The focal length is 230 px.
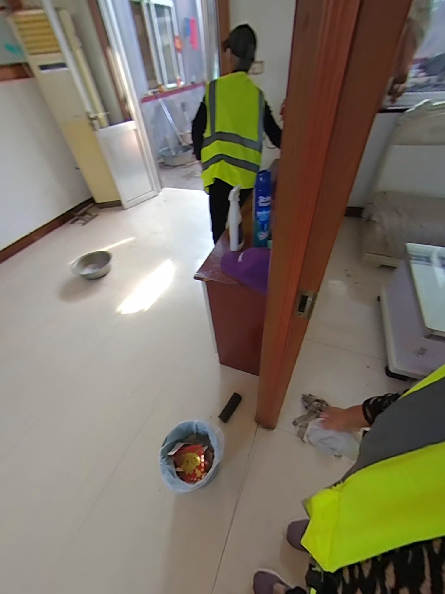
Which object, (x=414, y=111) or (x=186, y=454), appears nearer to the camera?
(x=186, y=454)

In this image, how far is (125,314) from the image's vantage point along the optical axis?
1.899 metres

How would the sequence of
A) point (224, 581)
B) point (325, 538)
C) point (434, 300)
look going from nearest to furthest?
point (325, 538)
point (224, 581)
point (434, 300)

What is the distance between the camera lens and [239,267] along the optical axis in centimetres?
90.6

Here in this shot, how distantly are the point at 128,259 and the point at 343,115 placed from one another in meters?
2.370

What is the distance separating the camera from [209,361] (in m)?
2.028

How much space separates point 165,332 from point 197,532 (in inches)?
50.33

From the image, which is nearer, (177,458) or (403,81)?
(177,458)

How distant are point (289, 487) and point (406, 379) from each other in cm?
88.7

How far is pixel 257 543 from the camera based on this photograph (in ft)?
3.066

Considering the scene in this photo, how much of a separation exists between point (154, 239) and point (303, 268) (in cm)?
232.0

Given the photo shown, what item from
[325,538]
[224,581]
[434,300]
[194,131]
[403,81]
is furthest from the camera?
[403,81]

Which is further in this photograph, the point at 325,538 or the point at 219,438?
the point at 219,438

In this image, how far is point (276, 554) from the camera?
2.954 ft

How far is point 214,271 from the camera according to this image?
972mm

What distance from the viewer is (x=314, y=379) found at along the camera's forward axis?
1366 millimetres

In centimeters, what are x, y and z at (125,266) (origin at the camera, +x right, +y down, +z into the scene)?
(-99.0, -31.4, 233.7)

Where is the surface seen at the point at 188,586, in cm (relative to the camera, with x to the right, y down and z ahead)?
(-13.2, 113.8, 90.7)

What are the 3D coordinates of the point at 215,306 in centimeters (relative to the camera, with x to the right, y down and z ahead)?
(-3.3, 4.5, 107.8)

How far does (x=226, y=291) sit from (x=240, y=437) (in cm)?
80.5

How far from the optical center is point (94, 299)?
2.125m

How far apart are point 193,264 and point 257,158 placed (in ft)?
3.764

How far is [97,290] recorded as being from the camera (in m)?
2.162
